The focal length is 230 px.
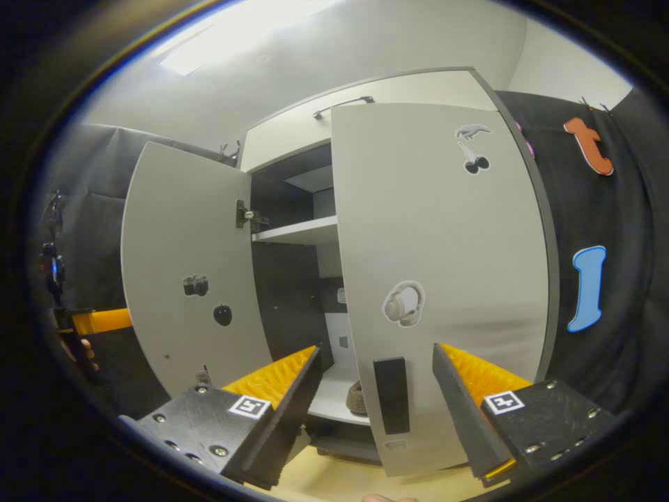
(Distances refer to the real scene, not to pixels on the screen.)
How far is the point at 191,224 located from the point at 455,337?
0.420 meters

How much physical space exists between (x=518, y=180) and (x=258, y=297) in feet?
1.633

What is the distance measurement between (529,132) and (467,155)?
0.542 meters

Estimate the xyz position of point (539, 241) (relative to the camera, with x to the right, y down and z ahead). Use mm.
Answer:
(250, -16, 194)

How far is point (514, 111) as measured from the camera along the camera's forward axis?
1.384 feet

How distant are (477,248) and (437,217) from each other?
61 mm

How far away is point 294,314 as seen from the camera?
1.739 feet

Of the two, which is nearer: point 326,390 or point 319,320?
point 326,390

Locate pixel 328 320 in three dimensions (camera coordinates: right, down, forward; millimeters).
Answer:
(-23, 239, 662)

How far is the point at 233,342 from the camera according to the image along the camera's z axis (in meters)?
0.346

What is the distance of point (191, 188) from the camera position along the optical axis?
1.027 feet

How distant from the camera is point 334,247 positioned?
0.650m

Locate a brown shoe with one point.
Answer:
(354, 397)

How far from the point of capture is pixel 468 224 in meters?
0.219

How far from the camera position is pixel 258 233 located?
455 millimetres

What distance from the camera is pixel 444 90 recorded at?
0.258 metres

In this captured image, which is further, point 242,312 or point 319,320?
point 319,320

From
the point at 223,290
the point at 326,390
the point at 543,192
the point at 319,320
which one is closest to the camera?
the point at 543,192
